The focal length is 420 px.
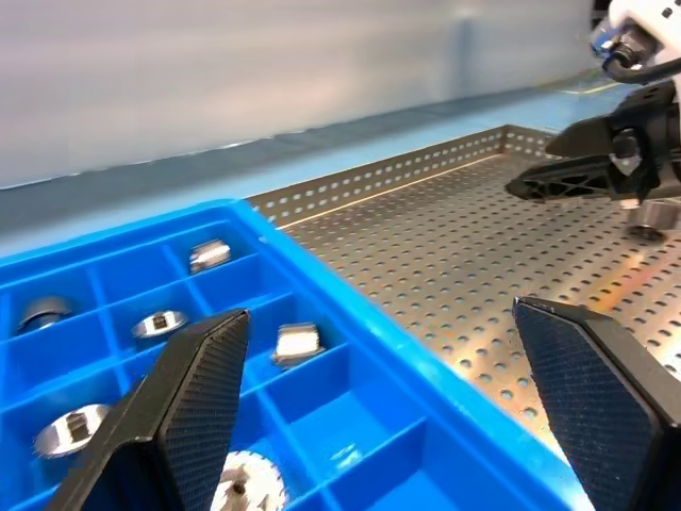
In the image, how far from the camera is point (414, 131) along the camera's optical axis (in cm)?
68.1

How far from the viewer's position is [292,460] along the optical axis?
173 millimetres

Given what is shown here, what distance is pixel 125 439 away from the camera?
0.060 m

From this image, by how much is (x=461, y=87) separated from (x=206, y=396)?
3.001 feet

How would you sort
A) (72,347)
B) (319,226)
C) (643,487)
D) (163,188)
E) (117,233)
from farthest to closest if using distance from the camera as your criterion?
(163,188) → (319,226) → (117,233) → (72,347) → (643,487)

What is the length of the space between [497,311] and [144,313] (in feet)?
0.767

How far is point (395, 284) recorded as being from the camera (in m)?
0.322

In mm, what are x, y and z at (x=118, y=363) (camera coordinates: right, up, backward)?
(-113, -52, -211)

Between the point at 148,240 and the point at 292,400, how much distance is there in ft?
0.554

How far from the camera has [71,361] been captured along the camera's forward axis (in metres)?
0.242

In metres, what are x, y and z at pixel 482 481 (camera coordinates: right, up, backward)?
(0.052, -0.081, -0.153)

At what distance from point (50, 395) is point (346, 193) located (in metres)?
0.321

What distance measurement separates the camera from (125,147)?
57.1 centimetres

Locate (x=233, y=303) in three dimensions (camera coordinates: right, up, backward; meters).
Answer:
(-0.075, -0.031, -0.293)

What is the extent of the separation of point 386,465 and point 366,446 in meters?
0.034

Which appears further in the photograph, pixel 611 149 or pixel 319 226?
pixel 319 226

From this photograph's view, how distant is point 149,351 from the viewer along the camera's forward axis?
21.6 centimetres

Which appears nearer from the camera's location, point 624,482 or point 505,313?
point 624,482

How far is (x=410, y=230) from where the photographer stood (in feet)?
1.307

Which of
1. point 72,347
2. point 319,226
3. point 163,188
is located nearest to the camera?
point 72,347

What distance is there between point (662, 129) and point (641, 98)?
2.6 centimetres

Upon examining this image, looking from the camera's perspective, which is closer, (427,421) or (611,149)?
(427,421)

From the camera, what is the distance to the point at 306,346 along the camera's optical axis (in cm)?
21.9
